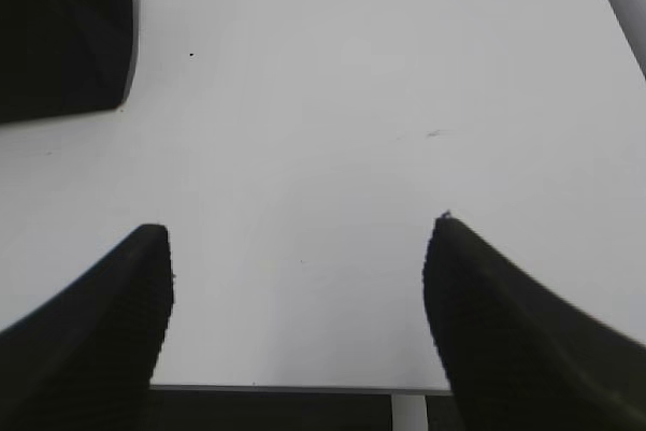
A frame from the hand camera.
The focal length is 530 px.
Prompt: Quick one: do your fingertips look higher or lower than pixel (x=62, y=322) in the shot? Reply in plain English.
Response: In the shot, the fingertips appear higher than pixel (x=62, y=322).

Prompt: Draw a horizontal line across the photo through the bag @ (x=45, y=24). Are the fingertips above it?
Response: No.

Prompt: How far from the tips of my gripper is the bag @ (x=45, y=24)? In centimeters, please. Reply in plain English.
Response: Something like 31.9 centimetres.

